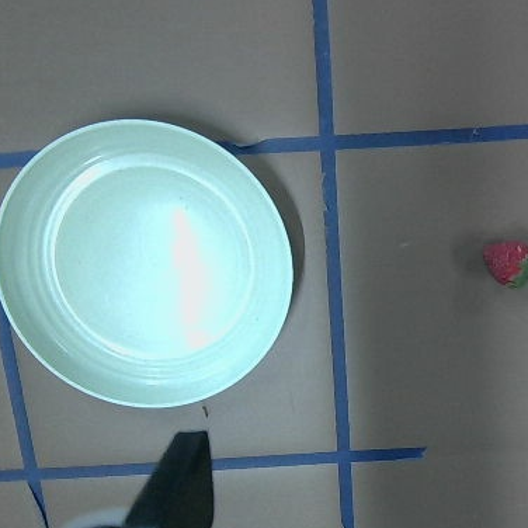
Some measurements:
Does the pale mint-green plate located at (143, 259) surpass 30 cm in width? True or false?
false
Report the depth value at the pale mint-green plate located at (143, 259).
I'd estimate 0.455 m.
